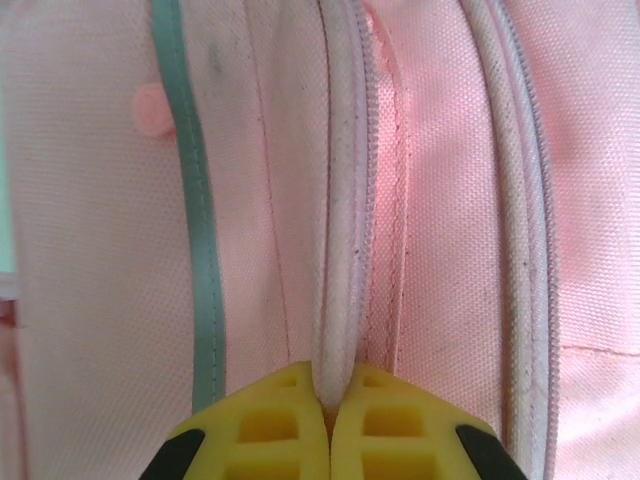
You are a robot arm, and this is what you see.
From the look of it, the student bag at 90,249 is 4.9 inches from the camera.
Looking through the camera, the spot at 403,411 is about 2.8 inches away.
The camera depth at the spot at 597,90 is 4.2 inches.
